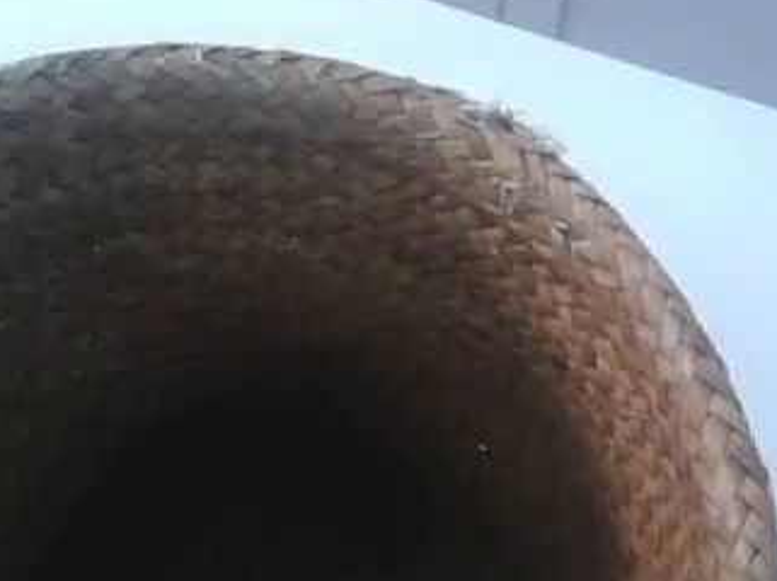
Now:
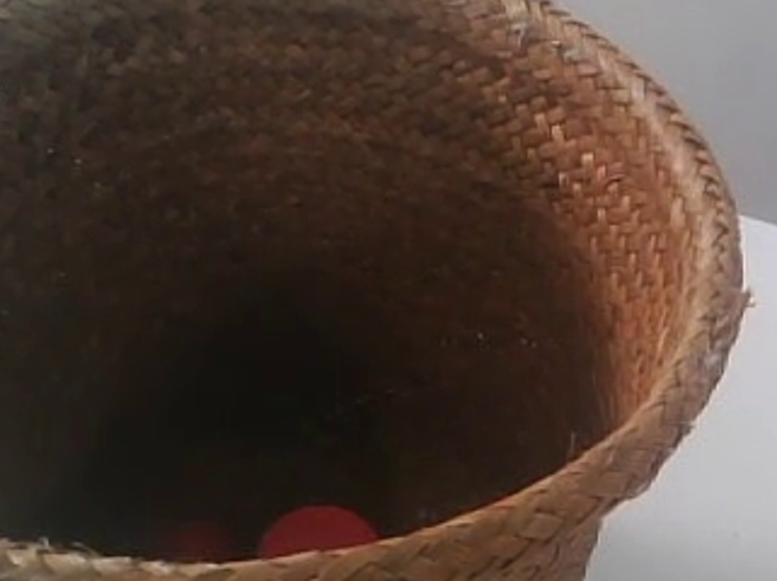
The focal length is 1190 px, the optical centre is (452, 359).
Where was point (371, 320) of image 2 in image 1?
[353, 403]
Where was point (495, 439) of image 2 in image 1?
[505, 532]
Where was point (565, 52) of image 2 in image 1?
[574, 241]
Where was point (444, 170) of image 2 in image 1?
[424, 300]
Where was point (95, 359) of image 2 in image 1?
[16, 492]
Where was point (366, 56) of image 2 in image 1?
[309, 178]
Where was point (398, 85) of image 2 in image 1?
[355, 211]
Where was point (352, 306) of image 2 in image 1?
[328, 389]
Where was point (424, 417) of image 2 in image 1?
[425, 486]
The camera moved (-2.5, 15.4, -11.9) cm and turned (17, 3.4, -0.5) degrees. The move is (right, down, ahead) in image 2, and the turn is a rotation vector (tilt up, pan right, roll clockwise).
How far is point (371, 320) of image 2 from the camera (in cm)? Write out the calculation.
In image 1: (353, 403)
Lens distortion: small
Corrected for the turn = (353, 403) rotated by (-17, -3.4, 0.5) degrees = (271, 772)
Disparity in y = 772 − 320 = 452 px
Pixels from centre = 772 − 359 = 413 px
Depth = (focal length × move down − pixels from centre × move ahead) ÷ disparity = (1190 × 15.4 − 413 × (-11.9)) ÷ 452 = (18326 − (-4914.7)) ÷ 452 = 23240.7 ÷ 452 = 51.4 cm
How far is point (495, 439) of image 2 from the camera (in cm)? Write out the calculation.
In image 1: (505, 532)
Lens distortion: small
Corrected for the turn = (505, 532) rotated by (-17, -3.4, 0.5) degrees = (432, 921)
Disparity in y = 921 − 439 = 482 px
Pixels from centre = 921 − 359 = 562 px
Depth = (focal length × move down − pixels from centre × move ahead) ÷ disparity = (1190 × 15.4 − 562 × (-11.9)) ÷ 482 = (18326 − (-6687.8)) ÷ 482 = 25013.8 ÷ 482 = 51.9 cm
